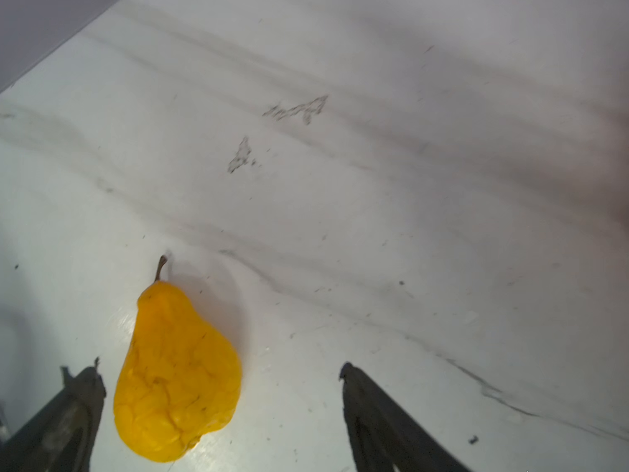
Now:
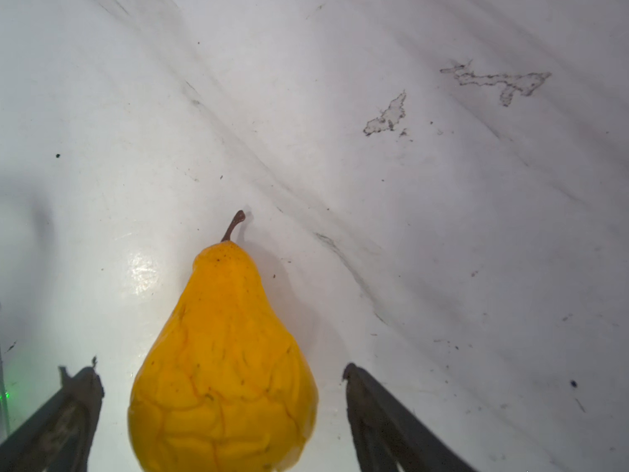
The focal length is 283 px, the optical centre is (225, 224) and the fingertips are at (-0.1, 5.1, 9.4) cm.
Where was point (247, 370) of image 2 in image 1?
[176, 357]
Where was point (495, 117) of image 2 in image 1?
[304, 133]
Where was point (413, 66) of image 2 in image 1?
[246, 117]
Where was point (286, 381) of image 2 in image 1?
[202, 353]
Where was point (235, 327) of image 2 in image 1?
[167, 335]
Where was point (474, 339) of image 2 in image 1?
[338, 279]
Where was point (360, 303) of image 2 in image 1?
[262, 286]
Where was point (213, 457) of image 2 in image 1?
[167, 417]
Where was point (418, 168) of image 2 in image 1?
[269, 182]
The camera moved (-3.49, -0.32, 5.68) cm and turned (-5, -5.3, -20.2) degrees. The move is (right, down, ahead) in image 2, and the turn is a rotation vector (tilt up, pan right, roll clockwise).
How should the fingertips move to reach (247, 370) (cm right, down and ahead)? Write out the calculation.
In image 1: (176, 357)
Lens distortion: small
With the camera's turn undone = (176, 357) rotated by (5, 5.3, 20.2) degrees = (167, 307)
Shift in x = 167 − 247 = -80 px
Pixels from centre = 167 − 225 = -58 px
Depth = (focal length × move right − pixels from centre × move ahead) ÷ shift = (283 × (-3.49) − (-58) × 5.68) ÷ (-80) = (-987.67 − (-329.44)) ÷ (-80) = -658.23 ÷ (-80) = 8.2 cm
Right of the camera ≈ 0.6 cm
Down from the camera ≈ 4.0 cm
From the fingertips = (right, down, depth) − fingertips = (0.6, 4.0, 8.2) − (-0.1, 5.1, 9.4) = (0.7, -1.1, -1.2) cm
Would the fingertips close on that exact spot? maybe
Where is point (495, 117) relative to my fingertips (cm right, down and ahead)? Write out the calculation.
In image 1: (304, 133)
Lens distortion: small
With the camera's turn undone = (304, 133) rotated by (5, 5.3, 20.2) degrees = (368, 142)
Shift in x = 368 − 495 = -127 px
Pixels from centre = 368 − 225 = 143 px
Depth = (focal length × move right − pixels from centre × move ahead) ÷ shift = (283 × (-3.49) − 143 × 5.68) ÷ (-127) = (-987.67 − 812.24) ÷ (-127) = -1799.91 ÷ (-127) = 14.2 cm
Right of the camera ≈ 13.6 cm
Down from the camera ≈ -5.0 cm
From the fingertips = (right, down, depth) − fingertips = (13.6, -5.0, 14.2) − (-0.1, 5.1, 9.4) = (13.7, -10.1, 4.8) cm
Would the fingertips close on that exact spot? no
